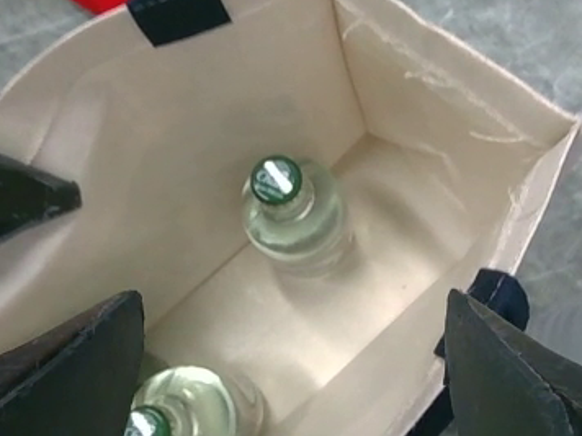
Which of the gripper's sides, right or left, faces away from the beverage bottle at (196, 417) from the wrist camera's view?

right

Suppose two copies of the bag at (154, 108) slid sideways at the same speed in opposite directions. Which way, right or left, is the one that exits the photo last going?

right

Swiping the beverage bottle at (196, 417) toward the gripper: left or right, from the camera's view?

right

